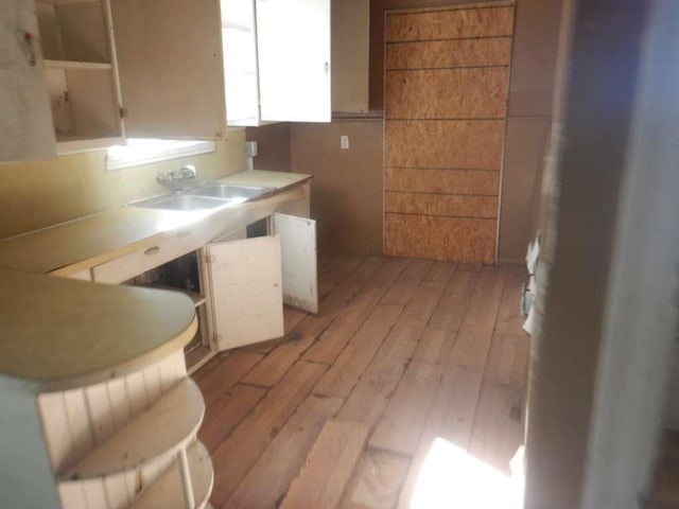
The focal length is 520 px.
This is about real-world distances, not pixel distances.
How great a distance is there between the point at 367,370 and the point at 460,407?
57 centimetres

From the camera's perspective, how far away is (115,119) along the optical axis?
265cm

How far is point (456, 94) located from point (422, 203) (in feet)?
3.16

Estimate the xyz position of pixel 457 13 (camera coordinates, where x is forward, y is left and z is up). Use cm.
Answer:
(418, -95, 193)

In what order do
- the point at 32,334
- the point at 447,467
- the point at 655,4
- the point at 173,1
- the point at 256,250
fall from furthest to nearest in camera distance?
the point at 256,250 → the point at 173,1 → the point at 447,467 → the point at 32,334 → the point at 655,4

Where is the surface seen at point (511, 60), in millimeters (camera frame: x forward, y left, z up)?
(4141, -1367, 1535)

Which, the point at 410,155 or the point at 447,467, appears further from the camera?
the point at 410,155

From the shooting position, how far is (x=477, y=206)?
4.54 metres

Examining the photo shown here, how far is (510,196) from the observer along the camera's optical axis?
14.5 feet

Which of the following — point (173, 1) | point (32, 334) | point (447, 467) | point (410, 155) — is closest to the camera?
point (32, 334)

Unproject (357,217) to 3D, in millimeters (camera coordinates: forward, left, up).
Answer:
(4957, -166, 348)

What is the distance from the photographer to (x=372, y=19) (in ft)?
14.4

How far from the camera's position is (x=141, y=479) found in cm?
152

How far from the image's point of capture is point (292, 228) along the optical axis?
3.49 meters

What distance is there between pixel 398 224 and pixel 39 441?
12.8 feet

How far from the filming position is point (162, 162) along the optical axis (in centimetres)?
329

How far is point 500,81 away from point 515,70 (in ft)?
0.44

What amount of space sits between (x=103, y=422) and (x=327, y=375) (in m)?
1.55

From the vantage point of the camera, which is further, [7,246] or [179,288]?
[179,288]

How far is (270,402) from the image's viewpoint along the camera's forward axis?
8.50 ft

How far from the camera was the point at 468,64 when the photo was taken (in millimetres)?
4258

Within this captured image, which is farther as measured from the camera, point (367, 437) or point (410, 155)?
point (410, 155)

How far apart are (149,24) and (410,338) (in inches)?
89.3
